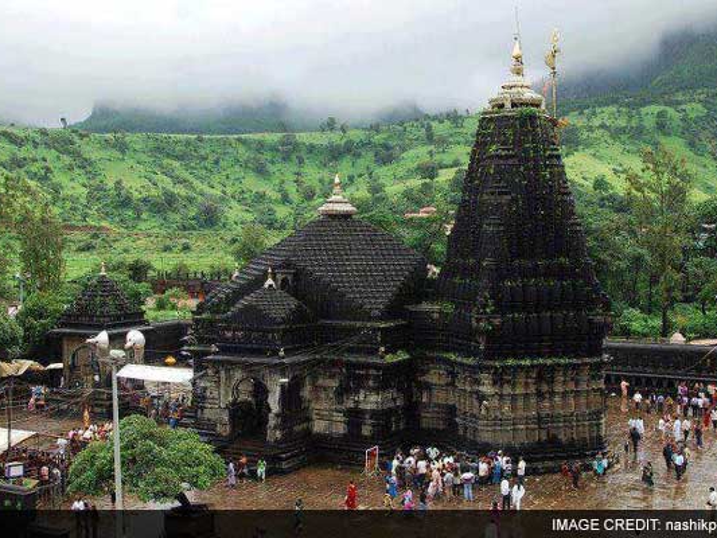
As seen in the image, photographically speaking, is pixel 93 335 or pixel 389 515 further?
pixel 93 335

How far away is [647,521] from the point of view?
21033 mm

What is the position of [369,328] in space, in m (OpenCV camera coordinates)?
(0.34, 1.92, 27.47)

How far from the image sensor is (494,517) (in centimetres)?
2124

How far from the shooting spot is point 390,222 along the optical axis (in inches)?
2398

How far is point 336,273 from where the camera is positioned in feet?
94.8

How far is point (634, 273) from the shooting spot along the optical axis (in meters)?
53.7

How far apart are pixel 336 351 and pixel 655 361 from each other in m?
15.2

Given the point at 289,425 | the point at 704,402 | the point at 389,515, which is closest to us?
the point at 389,515

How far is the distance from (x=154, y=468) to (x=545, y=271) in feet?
44.4

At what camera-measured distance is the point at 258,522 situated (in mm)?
21713

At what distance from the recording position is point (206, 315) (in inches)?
1214

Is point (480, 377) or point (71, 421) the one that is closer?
point (480, 377)

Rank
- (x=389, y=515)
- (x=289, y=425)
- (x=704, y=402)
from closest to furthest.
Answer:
(x=389, y=515), (x=289, y=425), (x=704, y=402)

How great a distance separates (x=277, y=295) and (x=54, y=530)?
1541 cm

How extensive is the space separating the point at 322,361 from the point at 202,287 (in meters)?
40.3

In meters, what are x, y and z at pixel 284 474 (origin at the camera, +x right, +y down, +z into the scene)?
(-2.25, 6.25, 26.09)

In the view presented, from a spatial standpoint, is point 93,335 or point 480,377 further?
point 93,335

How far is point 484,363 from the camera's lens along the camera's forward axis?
25587 millimetres

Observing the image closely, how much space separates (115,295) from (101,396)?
5.29 meters

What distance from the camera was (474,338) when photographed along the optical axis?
2609 centimetres

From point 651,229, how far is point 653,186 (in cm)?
366

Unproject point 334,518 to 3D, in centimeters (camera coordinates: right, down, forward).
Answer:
(-63, 650, 2230)
